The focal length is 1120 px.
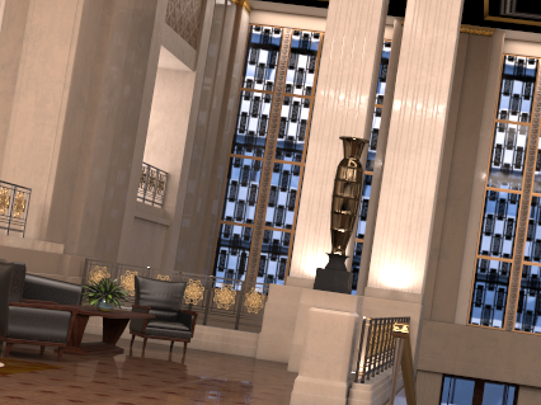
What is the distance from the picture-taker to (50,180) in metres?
14.5

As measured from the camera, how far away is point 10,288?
1005 cm

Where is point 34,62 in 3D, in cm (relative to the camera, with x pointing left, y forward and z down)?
(296, 1467, -177)

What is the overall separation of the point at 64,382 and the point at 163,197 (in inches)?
444

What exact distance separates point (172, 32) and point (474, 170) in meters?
6.31

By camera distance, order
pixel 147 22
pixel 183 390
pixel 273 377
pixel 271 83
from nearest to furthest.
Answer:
pixel 183 390 < pixel 273 377 < pixel 147 22 < pixel 271 83

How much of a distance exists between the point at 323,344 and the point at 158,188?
10841mm

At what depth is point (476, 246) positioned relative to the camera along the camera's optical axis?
70.1ft

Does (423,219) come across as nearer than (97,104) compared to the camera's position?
Yes

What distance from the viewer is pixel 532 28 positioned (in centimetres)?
2070

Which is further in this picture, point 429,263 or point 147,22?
point 429,263

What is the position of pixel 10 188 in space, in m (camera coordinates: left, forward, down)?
(3.05, 13.71, -0.16)

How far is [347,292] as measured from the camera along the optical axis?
1289 cm

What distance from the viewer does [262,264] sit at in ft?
72.4

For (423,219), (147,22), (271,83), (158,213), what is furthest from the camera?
(271,83)

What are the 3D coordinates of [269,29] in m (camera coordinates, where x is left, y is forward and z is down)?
(-0.01, 22.52, -3.44)

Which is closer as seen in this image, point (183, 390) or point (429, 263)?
point (183, 390)

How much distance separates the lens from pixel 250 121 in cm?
2241

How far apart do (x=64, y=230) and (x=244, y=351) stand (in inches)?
113

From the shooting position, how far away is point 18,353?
418 inches

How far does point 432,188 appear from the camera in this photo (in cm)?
1427

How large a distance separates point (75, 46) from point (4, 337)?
18.1ft

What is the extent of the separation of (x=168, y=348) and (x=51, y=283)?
177 centimetres
